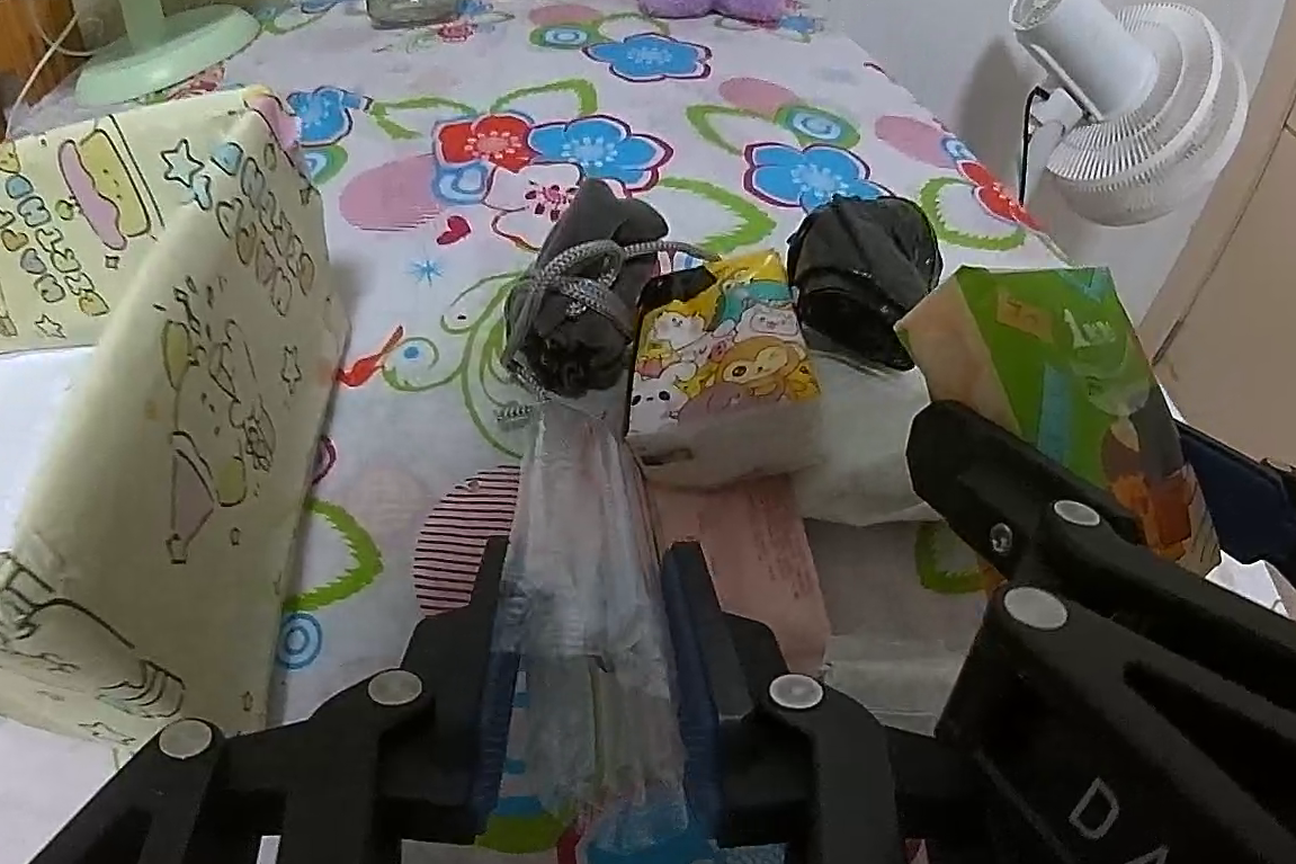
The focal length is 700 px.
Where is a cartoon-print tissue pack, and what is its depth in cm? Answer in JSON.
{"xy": [725, 397], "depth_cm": 17.0}
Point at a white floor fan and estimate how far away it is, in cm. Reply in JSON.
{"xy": [1138, 122], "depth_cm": 49.1}
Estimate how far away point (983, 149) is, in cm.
77.4
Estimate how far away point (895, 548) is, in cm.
18.2
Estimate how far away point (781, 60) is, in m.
0.427
